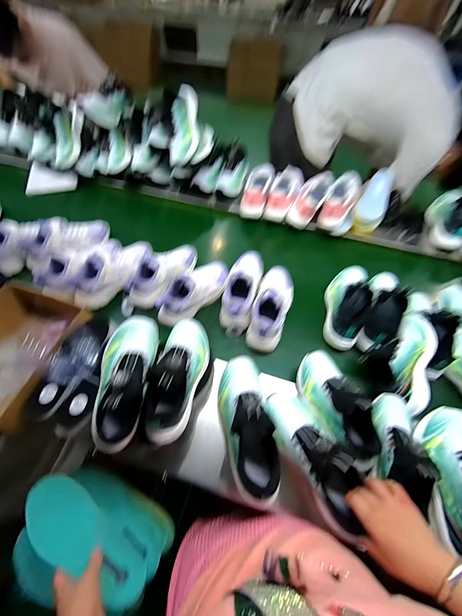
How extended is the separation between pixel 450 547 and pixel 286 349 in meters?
0.430

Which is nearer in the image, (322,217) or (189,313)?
(189,313)

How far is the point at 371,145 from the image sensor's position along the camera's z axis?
0.930 m

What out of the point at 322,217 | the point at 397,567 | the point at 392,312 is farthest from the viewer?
the point at 322,217

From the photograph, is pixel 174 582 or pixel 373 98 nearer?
pixel 174 582

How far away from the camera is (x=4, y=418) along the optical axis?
1.388 ft

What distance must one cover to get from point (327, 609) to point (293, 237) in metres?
0.882

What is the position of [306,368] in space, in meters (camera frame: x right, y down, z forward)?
(0.164, 0.131, 0.536)

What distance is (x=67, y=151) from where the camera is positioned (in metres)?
0.896

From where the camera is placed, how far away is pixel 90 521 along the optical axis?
0.435 metres

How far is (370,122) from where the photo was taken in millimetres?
880

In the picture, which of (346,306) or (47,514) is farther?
(346,306)

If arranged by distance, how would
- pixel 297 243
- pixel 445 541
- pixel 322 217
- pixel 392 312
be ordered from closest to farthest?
pixel 445 541
pixel 392 312
pixel 322 217
pixel 297 243

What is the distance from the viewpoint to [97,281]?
0.638m

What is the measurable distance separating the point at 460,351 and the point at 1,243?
1245 mm

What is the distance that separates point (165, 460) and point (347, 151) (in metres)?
1.249

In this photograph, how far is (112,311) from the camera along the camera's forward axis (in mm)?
692

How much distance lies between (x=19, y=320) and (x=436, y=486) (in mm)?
909

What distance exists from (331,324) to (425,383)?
0.224m

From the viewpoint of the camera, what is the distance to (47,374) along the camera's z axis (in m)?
0.464

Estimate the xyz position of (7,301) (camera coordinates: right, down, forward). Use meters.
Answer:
(-0.512, -0.015, 0.563)

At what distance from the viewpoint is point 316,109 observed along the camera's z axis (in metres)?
0.861

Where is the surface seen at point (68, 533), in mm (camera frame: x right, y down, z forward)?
(-270, 375, 410)
